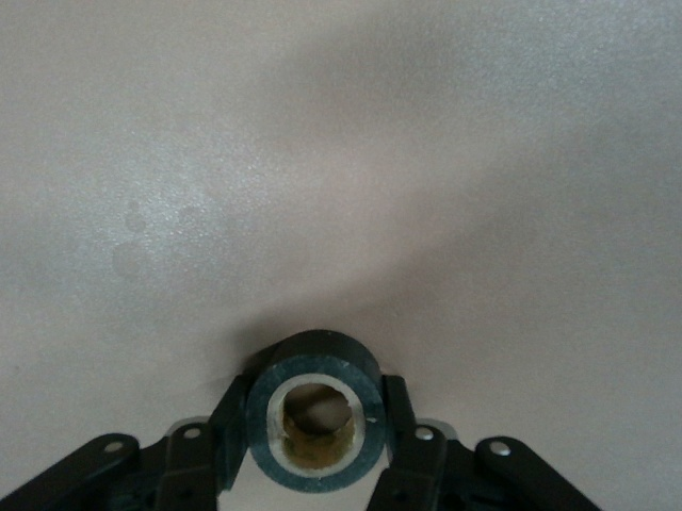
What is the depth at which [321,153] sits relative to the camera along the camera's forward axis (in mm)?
129

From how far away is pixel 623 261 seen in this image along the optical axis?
13.4 cm

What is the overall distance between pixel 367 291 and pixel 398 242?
20 mm

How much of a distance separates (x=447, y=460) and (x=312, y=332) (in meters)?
0.059

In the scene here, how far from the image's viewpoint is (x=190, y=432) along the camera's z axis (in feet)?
0.379

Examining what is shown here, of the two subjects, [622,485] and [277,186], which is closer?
[277,186]

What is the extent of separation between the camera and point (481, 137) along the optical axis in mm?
126

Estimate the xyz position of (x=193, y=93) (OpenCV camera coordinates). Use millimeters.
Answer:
(-46, -51, 126)

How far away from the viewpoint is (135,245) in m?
0.138

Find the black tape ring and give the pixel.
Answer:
(313, 411)

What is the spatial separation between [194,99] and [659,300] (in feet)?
0.539

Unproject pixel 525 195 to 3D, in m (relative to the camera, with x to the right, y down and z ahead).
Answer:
(0.057, -0.020, 0.130)

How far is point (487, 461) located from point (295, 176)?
9.7cm

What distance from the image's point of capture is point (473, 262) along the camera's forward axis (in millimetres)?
135

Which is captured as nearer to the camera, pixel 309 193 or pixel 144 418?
pixel 309 193

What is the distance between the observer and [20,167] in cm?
13.2

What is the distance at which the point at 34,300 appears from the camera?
0.144m
